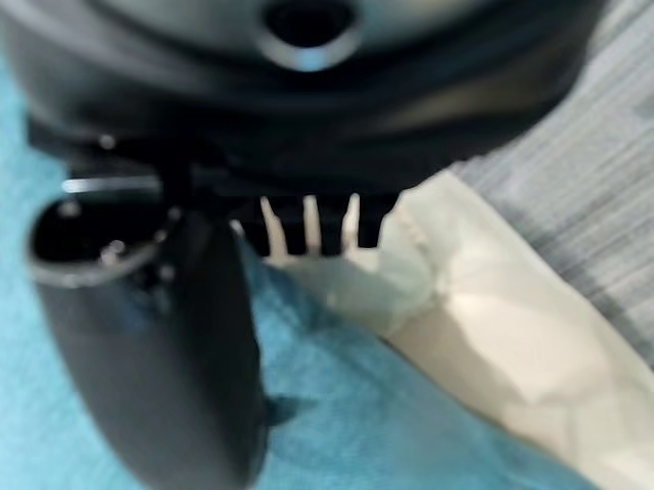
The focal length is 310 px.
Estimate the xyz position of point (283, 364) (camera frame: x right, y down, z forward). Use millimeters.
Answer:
(-20, 51, 145)

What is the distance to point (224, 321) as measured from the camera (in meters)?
0.096

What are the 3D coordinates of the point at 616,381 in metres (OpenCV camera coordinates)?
(0.222, 0.096, 0.233)

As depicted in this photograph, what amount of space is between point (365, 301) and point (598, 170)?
509mm

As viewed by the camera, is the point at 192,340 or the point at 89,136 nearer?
the point at 89,136

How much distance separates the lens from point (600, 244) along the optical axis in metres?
0.477

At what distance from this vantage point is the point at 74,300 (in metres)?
0.066

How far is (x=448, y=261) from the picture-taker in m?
0.254

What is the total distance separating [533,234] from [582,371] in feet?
1.274

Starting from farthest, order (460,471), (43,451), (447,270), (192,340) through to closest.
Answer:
1. (447,270)
2. (460,471)
3. (43,451)
4. (192,340)

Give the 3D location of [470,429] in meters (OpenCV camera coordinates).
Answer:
(0.078, 0.094, 0.166)

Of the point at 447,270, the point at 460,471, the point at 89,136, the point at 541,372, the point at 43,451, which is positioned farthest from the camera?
the point at 447,270

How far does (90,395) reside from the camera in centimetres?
8.3

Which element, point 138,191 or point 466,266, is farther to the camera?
point 466,266

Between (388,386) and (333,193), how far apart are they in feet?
0.395

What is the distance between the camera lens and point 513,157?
567 mm

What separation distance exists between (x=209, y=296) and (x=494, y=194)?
2.057ft

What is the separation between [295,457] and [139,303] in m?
0.095

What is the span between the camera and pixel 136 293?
2.75 inches

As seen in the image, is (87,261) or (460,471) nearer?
(87,261)

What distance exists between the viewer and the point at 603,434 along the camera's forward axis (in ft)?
0.622

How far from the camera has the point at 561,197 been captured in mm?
514

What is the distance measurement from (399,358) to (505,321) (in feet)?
0.340
